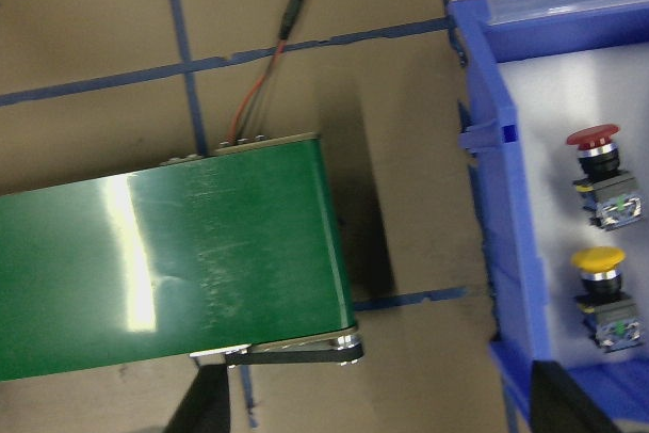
In 3D, how far are the fingertips from the yellow button at pixel (597, 259)?
Answer: 11.6 inches.
Work out how far left or right the red button at pixel (595, 137) is from the claw.
Answer: Right: 7.1 inches.
Report the depth value at the red button at pixel (595, 137).
Answer: 14.7 inches.
In the wrist cam, what up/down offset separates the end effector's pointing axis from the red button at pixel (595, 137)?
Answer: Up: 3.0 inches.
